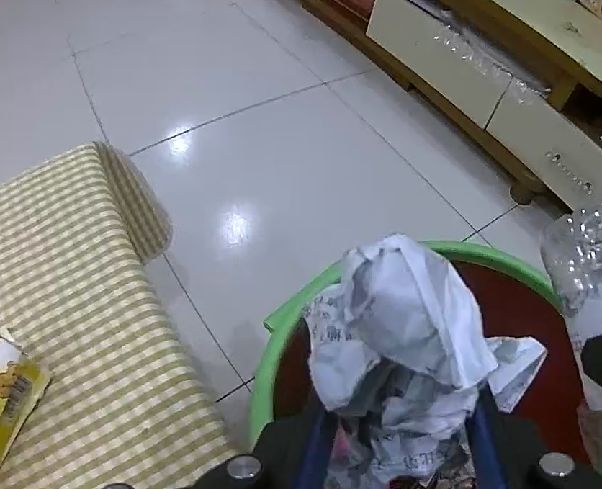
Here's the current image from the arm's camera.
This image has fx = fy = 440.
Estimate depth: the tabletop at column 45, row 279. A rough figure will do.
~29 cm

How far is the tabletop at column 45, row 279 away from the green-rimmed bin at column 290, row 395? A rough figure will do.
~20 cm

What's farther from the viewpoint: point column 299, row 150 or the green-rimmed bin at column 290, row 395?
Point column 299, row 150

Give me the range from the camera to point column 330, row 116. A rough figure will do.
~111 cm

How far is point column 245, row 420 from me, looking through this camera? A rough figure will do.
~68 cm

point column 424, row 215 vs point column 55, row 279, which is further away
Point column 424, row 215

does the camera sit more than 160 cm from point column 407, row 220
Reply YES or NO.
NO

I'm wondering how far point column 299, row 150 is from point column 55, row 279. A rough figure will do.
~79 cm

